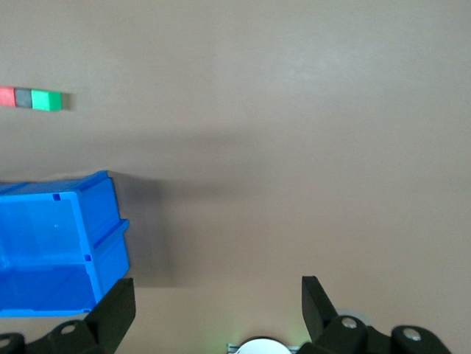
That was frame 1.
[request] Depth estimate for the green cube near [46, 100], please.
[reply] 54.0 cm.
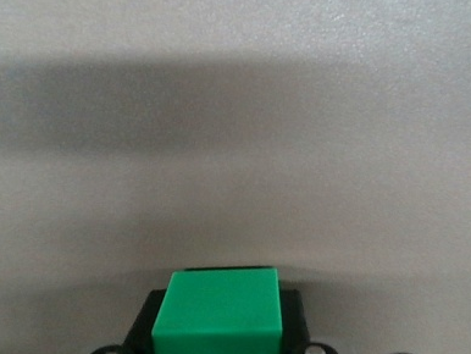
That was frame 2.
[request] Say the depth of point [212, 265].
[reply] 16.1 cm.
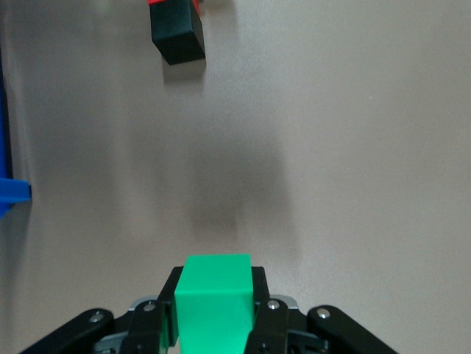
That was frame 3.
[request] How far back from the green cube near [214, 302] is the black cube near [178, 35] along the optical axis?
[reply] 9.6 cm.
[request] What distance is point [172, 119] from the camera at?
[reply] 25.3 cm.
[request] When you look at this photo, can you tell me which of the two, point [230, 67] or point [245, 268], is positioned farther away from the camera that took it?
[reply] Point [230, 67].
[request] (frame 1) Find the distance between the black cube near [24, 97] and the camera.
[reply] 54.3 cm.
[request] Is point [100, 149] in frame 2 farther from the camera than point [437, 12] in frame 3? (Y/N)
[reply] N.
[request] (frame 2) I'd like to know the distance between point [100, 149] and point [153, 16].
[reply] 4.5 cm.
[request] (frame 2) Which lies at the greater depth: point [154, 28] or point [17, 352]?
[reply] Point [17, 352].
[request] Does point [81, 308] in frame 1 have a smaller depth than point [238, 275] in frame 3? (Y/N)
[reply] N.
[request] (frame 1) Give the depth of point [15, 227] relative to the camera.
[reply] 67.3 cm.
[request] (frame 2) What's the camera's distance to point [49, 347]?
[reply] 17.3 cm.
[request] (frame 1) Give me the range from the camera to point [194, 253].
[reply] 65.3 cm.
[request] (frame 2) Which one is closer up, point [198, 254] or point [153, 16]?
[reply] Point [153, 16].
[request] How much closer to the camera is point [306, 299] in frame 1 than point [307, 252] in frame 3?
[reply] 9.2 cm.
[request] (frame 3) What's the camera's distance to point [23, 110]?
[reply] 26.3 cm.
